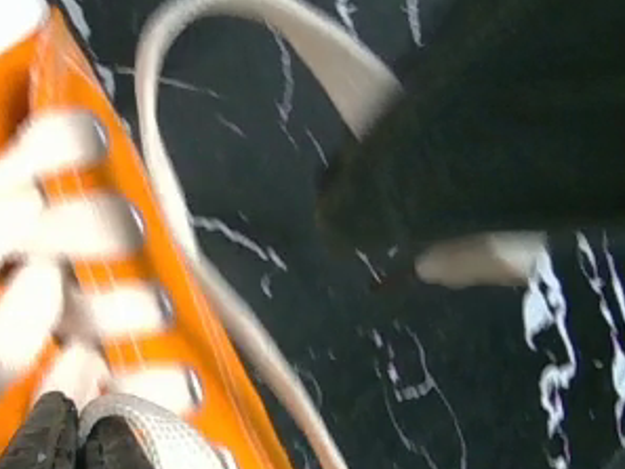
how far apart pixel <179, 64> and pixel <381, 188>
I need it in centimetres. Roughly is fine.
Straight line: 10 cm.
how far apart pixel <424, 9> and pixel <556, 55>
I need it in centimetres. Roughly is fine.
Straight line: 16 cm.
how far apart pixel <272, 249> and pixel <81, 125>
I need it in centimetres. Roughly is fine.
Straight line: 10 cm.
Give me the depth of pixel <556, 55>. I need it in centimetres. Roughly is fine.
Close to 14 cm.
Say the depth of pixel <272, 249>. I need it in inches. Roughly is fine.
Roughly 10 in from the viewpoint.
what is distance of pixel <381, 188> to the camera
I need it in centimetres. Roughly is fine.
It's about 15 cm away.
